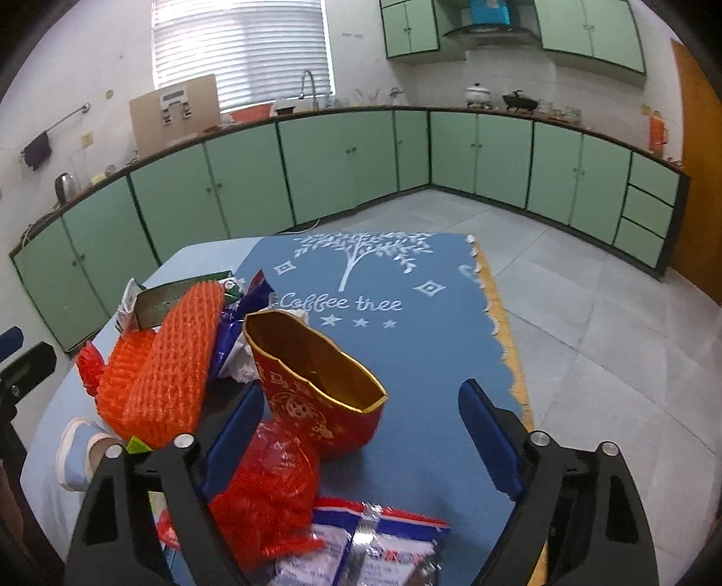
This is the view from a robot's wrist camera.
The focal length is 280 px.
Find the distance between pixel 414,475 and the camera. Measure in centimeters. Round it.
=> 15cm
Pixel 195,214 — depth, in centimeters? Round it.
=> 125cm
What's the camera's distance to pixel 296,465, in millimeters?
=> 121mm
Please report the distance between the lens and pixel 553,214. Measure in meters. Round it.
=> 1.55m
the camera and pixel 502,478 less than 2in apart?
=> Nope
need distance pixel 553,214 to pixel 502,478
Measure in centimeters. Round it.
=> 213cm
